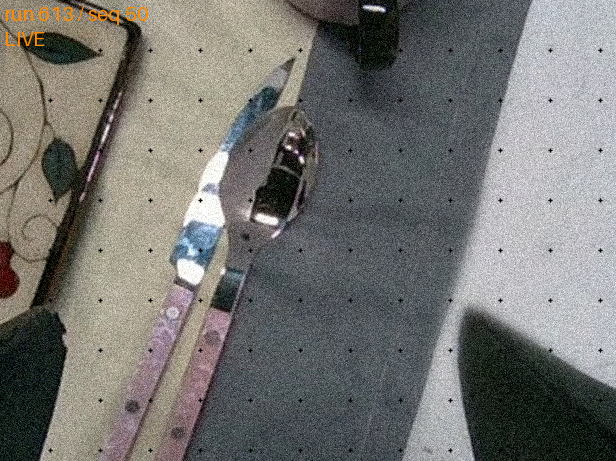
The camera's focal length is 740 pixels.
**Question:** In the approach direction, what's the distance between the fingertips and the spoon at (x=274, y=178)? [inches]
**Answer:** 6.2 in

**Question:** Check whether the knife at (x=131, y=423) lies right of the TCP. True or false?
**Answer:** false

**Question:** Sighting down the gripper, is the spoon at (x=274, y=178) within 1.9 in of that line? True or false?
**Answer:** false

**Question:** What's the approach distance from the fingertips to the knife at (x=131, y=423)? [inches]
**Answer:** 2.7 in

